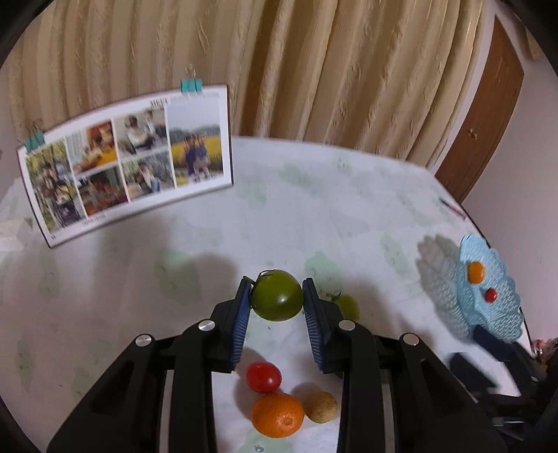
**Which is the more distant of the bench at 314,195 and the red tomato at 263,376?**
The bench is further away.

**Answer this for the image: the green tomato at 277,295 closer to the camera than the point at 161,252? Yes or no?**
yes

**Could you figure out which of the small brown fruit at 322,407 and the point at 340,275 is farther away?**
I'd go with the point at 340,275.

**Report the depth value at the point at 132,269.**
Approximately 184 millimetres.

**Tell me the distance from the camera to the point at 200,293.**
186 millimetres or so.

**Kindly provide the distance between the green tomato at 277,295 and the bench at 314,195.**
Roughly 223 millimetres.

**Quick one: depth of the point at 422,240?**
The point at 422,240 sits about 299 millimetres away.

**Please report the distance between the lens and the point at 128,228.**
Looks like 215 millimetres.

